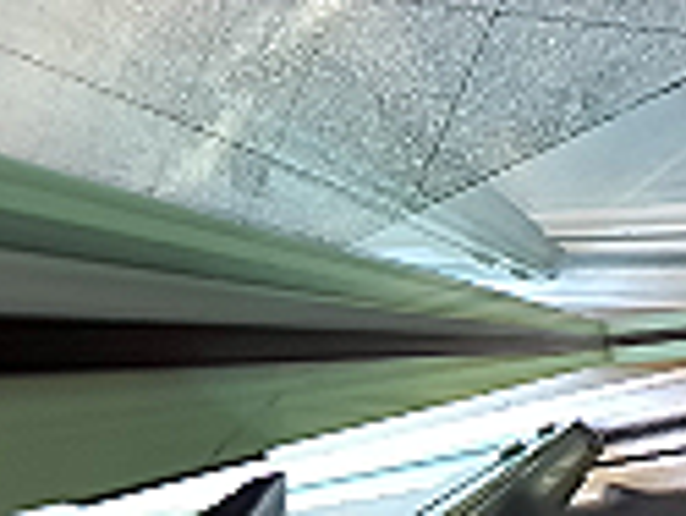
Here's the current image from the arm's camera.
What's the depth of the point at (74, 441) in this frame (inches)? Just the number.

6.1

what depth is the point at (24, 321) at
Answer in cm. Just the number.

13.9

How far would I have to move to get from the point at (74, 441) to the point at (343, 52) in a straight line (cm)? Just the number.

109.8

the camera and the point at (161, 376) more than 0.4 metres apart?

no

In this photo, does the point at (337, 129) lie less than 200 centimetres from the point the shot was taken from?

yes

